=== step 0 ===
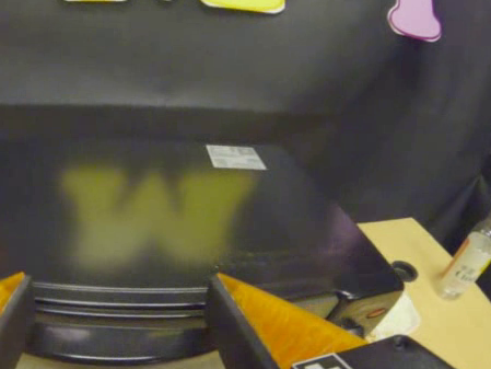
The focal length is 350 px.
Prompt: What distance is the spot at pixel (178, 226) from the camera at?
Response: ~20.7 centimeters.

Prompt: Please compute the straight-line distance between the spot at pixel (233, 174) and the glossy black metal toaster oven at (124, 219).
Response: ~11.0 centimeters.

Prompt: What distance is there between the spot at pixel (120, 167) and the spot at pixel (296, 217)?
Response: ~14.0 centimeters.

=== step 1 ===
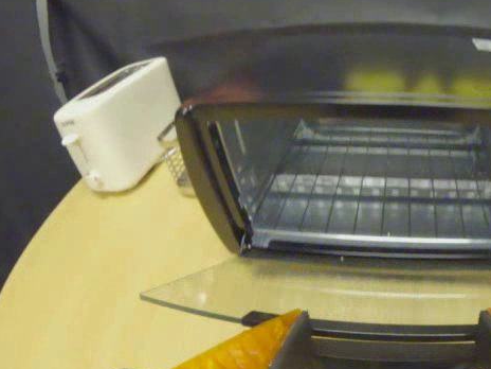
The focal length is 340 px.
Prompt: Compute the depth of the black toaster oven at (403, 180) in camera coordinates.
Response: ~35.1 centimeters.

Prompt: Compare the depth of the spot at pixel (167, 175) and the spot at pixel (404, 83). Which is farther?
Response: The spot at pixel (167, 175).

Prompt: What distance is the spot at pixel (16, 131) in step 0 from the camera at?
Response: ~43.7 centimeters.

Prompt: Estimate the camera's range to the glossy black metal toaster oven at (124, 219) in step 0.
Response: ~20.3 centimeters.

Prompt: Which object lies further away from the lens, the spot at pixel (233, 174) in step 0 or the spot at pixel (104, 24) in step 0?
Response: The spot at pixel (104, 24) in step 0.

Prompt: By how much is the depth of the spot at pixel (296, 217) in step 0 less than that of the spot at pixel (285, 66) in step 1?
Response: 3.9 centimeters.

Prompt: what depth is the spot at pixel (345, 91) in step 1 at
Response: ~20.6 centimeters.

